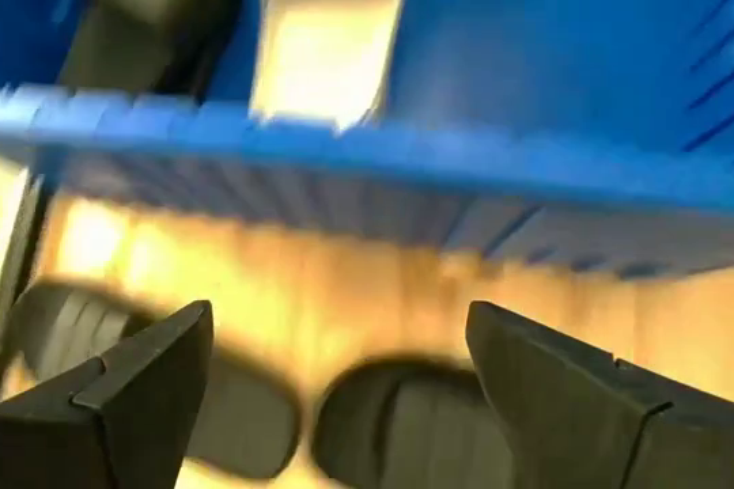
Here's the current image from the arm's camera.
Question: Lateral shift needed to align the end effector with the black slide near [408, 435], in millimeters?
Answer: 55 millimetres to the right

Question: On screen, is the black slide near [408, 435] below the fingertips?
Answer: yes

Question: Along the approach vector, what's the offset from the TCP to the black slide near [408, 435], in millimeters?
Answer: 136 millimetres

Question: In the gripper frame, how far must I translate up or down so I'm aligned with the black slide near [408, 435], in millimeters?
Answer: 162 millimetres down

